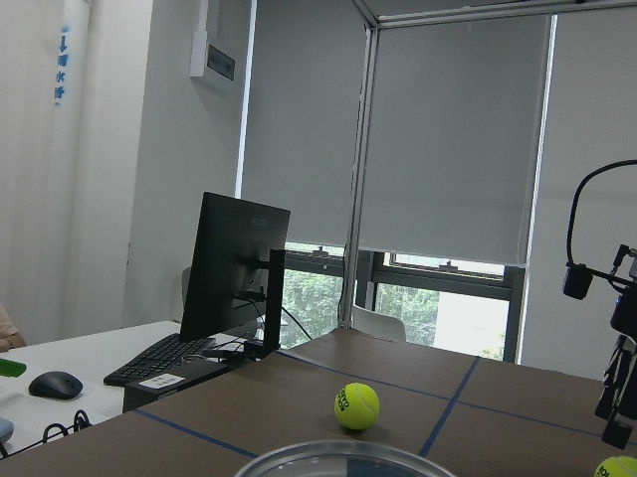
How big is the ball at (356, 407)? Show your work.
Real size ~ 6.6 cm
Edge pixels: (356, 383), (356, 429)
Apparent size = 429 - 383 = 46 px
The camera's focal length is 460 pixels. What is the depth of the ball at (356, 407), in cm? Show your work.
Depth = focal length * real size / apparent size = 460 * 6.6 / 46 = 66.0 cm
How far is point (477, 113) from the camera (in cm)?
235.7
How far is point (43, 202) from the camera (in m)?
2.22
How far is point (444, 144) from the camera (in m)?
2.42
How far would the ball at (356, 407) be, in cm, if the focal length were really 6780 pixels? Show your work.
Depth = focal length * real size / apparent size = 6780 * 6.6 / 46 = 972.8 cm
